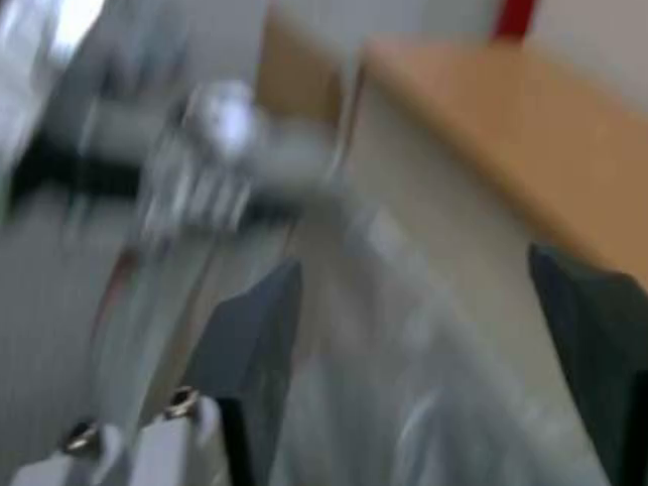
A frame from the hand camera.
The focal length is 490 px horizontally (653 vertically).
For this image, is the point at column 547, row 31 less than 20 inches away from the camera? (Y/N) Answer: N
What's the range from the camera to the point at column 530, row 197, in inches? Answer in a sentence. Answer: The distance from the camera to the point at column 530, row 197 is 14.9 inches.
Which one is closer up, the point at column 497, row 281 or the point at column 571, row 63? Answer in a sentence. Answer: Out of the point at column 497, row 281 and the point at column 571, row 63, closest to the camera is the point at column 497, row 281.
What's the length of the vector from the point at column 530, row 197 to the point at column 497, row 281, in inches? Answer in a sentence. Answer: The point at column 530, row 197 and the point at column 497, row 281 sit about 3.1 inches from each other.
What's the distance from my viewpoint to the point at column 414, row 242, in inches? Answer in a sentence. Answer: The point at column 414, row 242 has a depth from the camera of 20.4 inches.
